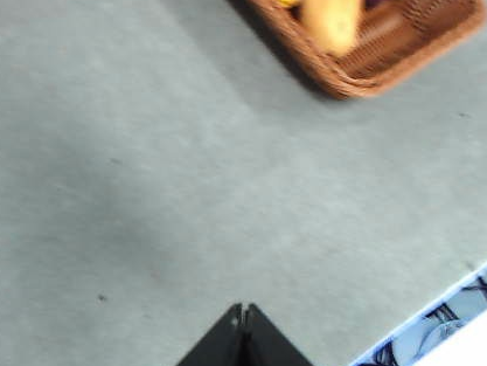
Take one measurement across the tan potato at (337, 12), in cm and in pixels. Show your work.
Physical span ~ 5.9 cm
Edge pixels: (299, 12), (362, 12)
Span in the image = 362 - 299 = 63 px
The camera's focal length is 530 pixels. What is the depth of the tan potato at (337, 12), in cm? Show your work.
Depth = focal length * physical span / span in the image = 530 * 5.9 / 63 = 49.6 cm
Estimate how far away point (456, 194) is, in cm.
49.1
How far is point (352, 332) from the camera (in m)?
0.431
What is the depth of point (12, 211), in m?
0.433
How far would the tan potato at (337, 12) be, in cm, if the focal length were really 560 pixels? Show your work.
Depth = focal length * physical span / span in the image = 560 * 5.9 / 63 = 52.4 cm
